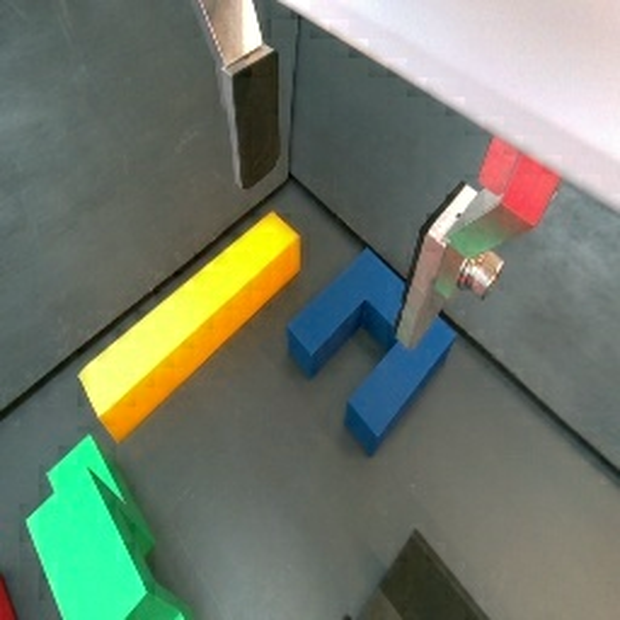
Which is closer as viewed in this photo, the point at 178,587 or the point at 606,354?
the point at 178,587

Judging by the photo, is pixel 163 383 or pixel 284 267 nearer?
pixel 163 383

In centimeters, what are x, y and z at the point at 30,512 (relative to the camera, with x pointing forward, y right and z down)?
(27.5, -20.0, 11.0)

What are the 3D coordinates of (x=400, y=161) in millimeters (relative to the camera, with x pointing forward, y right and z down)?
(371, 96, -112)

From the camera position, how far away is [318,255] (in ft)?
1.285

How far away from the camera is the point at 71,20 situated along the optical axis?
0.298m

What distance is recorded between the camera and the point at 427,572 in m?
0.230

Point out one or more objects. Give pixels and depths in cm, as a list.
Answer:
- dark blue U-shaped plastic block (398, 381): 29.1 cm

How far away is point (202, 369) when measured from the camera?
33.0 cm

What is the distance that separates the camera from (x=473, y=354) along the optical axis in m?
0.338

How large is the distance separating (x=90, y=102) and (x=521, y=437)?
413mm

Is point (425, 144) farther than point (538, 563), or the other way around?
point (425, 144)

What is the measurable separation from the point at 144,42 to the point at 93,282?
0.170 m

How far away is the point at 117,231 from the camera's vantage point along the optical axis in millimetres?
343

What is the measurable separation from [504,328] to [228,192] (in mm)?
283

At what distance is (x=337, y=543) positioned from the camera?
0.267 m

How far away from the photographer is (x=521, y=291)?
31.7 centimetres

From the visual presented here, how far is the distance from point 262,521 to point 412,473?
0.381 feet
